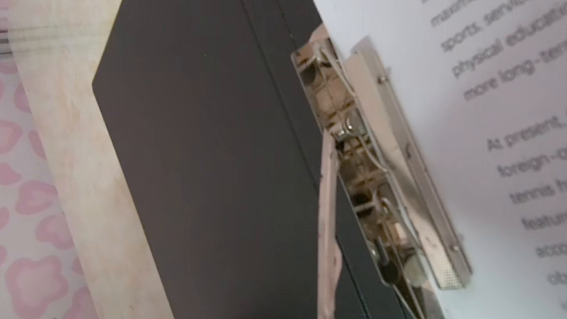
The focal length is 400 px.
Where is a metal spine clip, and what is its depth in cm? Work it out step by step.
Location: (411, 237)
Edge pixels: (321, 27), (437, 297)
Apparent size = sqrt((437 - 321)^2 + (297 - 27)^2) = 294 px
Real size ≈ 8.8 cm
Depth = focal length * real size / apparent size = 400 * 8.8 / 294 = 12.0 cm
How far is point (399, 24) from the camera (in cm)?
11.0
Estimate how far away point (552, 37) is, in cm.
8.4
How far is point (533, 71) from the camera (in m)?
0.088
